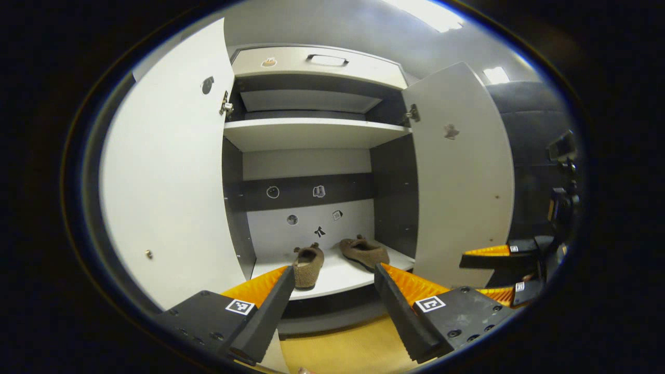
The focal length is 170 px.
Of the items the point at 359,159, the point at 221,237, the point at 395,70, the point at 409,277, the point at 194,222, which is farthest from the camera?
the point at 359,159

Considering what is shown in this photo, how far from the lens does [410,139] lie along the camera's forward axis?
1.407 feet

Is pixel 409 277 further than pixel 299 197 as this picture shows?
No

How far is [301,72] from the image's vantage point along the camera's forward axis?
32.8 centimetres

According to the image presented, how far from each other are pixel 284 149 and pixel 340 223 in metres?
0.373

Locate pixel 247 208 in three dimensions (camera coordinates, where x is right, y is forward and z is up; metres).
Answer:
(-0.298, 0.531, -0.073)

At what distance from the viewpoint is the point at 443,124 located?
0.982 ft

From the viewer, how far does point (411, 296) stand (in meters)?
0.080

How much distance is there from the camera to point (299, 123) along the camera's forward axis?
0.345m

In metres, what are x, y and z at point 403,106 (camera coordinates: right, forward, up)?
(0.224, 0.419, 0.293)

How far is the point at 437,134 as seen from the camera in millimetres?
325

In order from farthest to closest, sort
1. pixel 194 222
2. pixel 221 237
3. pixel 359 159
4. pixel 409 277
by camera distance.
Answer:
pixel 359 159, pixel 221 237, pixel 194 222, pixel 409 277

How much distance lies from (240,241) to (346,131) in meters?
0.446

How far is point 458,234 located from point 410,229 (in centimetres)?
18.4

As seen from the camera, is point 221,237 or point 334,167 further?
point 334,167

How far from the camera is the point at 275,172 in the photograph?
557 mm

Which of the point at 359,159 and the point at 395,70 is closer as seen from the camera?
the point at 395,70

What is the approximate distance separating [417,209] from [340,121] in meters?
0.344

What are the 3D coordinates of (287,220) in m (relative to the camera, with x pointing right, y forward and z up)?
(-0.159, 0.571, -0.122)

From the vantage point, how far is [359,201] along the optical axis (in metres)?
0.647

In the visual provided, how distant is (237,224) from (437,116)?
1.994 ft

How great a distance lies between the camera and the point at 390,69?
1.313ft

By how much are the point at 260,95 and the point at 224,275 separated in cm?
55.5
